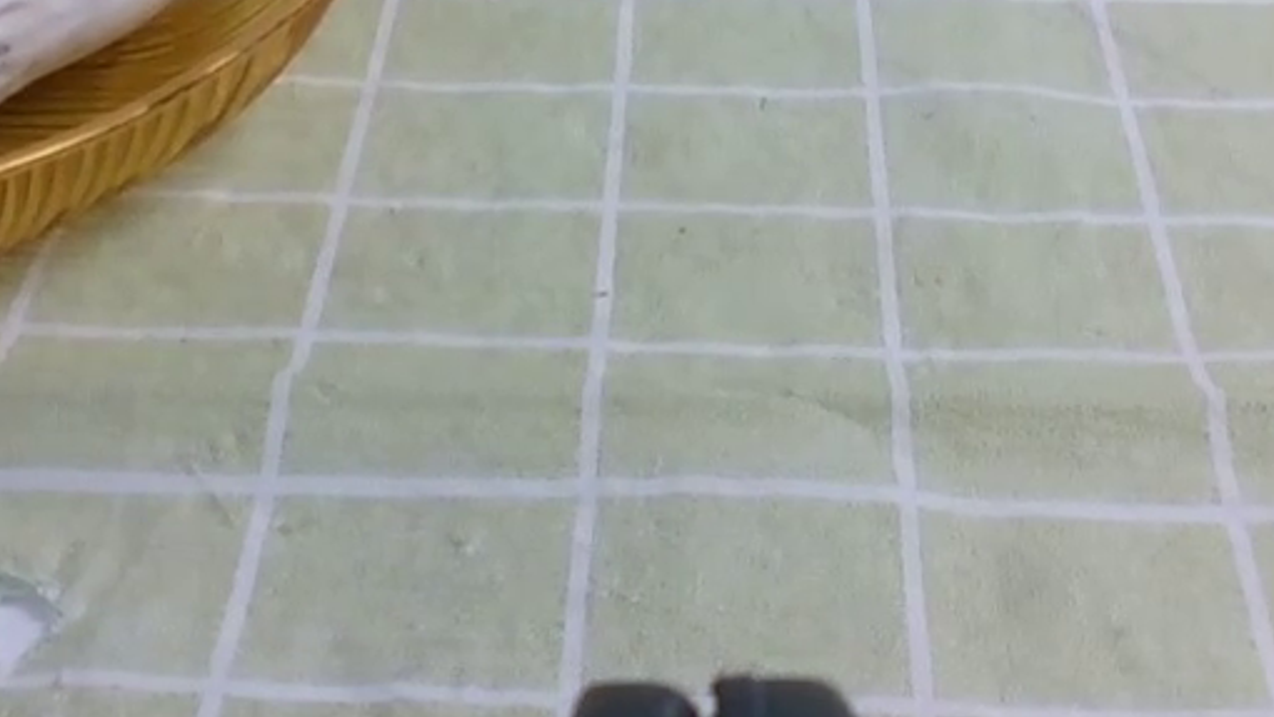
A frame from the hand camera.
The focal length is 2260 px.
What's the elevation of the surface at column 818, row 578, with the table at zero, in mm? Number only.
0

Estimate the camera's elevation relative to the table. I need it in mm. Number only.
227

